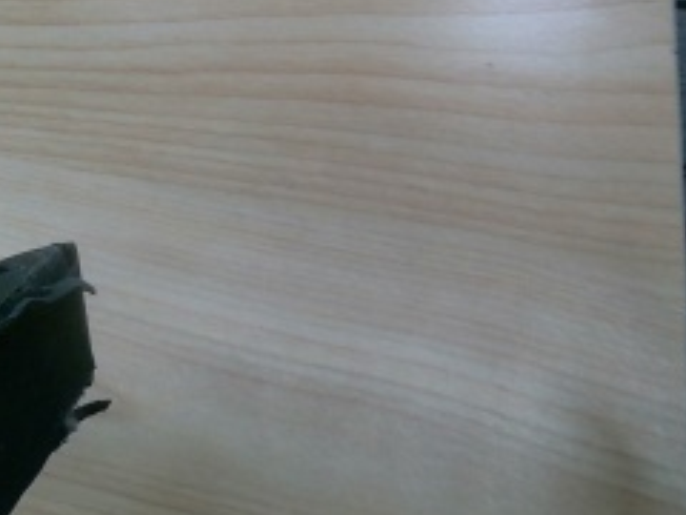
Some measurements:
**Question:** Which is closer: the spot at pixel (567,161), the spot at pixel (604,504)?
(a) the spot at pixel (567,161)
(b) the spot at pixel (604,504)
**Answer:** b

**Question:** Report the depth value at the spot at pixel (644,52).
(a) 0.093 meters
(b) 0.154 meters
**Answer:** b

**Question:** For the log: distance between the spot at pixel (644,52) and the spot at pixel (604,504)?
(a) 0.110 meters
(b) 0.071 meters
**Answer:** a

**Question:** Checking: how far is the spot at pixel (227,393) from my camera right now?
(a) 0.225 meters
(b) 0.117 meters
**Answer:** b

